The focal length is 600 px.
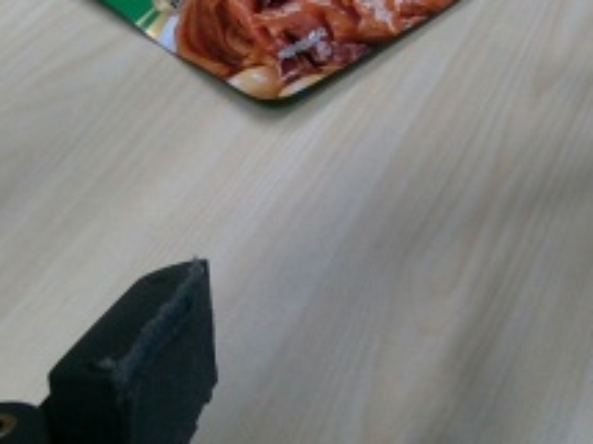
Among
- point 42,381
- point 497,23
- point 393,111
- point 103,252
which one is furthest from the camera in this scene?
point 497,23

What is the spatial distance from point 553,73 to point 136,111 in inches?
6.62

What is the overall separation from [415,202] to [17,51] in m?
0.19

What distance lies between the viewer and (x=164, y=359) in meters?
0.08

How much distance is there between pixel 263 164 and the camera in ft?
0.72

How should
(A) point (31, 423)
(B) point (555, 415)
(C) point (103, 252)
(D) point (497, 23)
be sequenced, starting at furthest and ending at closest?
(D) point (497, 23) → (C) point (103, 252) → (B) point (555, 415) → (A) point (31, 423)

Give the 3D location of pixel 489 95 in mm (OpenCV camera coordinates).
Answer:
(77, -50, 234)

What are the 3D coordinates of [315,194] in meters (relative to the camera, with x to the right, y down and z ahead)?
(0.007, -0.009, 0.210)

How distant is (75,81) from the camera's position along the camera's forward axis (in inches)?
10.25

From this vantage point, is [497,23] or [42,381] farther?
[497,23]

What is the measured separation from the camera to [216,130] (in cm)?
23.4

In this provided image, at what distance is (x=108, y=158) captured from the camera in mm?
230

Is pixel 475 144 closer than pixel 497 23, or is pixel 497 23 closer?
pixel 475 144

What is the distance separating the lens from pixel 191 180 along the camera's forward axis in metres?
0.22

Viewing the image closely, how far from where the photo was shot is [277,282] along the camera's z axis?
0.19 m

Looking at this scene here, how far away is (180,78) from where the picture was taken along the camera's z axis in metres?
0.26

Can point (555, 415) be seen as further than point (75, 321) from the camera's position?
No

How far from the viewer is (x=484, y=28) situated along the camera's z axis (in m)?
0.26

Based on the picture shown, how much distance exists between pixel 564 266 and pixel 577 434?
55mm

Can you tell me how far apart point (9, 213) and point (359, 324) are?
12.8 cm

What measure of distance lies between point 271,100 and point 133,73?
0.06 meters

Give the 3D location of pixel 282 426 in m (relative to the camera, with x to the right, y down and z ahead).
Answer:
(-0.004, 0.055, 0.159)

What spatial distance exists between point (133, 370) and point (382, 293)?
0.12m
